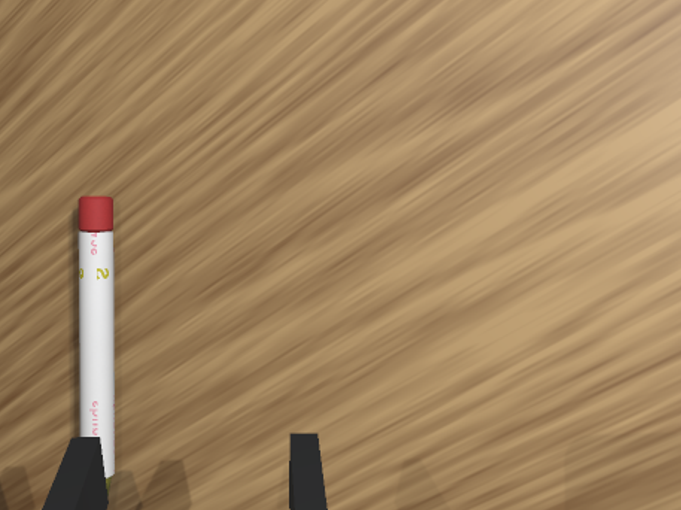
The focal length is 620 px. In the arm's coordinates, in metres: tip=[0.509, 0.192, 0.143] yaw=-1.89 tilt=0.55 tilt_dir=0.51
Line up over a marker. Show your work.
Marker: pixel (97, 327)
Where the gripper would land: (329, 367)
Offset right in the picture ≈ -0.079 m
Offset up in the picture ≈ 0.009 m
Picture right, in the arm's axes = (cos(yaw), sin(yaw)) = (cos(-1.89), sin(-1.89)) = (-0.314, -0.949)
Picture up, in the arm's axes = (-sin(yaw), cos(yaw)) = (0.949, -0.314)
Move = offset right * picture right + offset up * picture up = -0.079 * (-0.314, -0.949) + 0.009 * (0.949, -0.314) = (0.033, 0.072) m
New position = tip + move = (0.509, 0.192) + (0.033, 0.072) = (0.542, 0.264) m
Distance to move = sqrt(0.033^2 + 0.072^2) = 0.079 m
Lined up already (within 0.02 m)? 0.079 >= 0.02, so no
